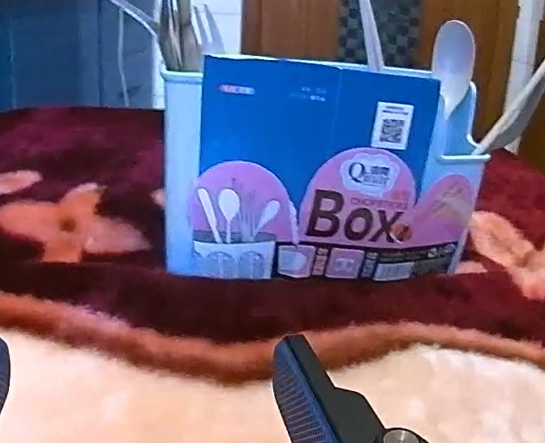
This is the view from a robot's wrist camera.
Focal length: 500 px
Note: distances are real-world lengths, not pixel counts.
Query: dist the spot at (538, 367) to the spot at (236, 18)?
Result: 145.7 centimeters
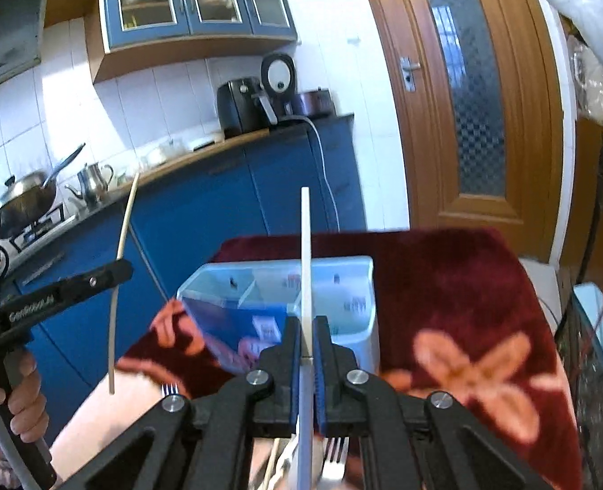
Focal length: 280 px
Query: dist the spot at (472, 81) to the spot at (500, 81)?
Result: 14.2 centimeters
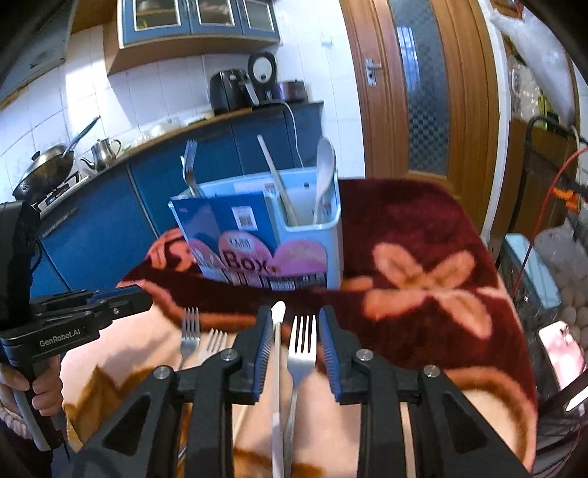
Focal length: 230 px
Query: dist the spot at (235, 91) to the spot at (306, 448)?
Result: 133.5 centimeters
